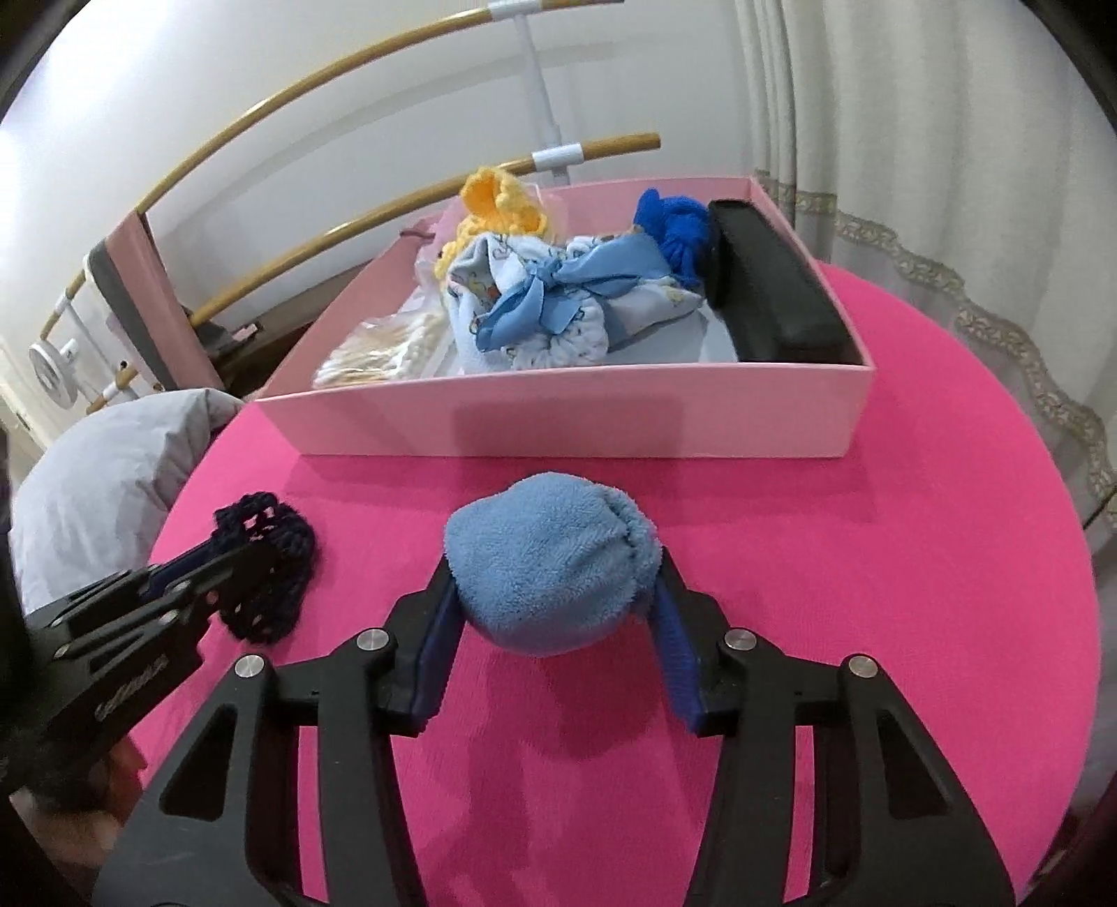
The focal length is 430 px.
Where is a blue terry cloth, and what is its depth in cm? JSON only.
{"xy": [552, 559], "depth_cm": 9.2}
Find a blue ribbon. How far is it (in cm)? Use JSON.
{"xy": [549, 297], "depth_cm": 16.0}
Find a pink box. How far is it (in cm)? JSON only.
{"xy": [681, 407], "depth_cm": 14.6}
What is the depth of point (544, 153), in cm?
91.5
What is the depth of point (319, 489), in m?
0.20
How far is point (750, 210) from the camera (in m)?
0.20
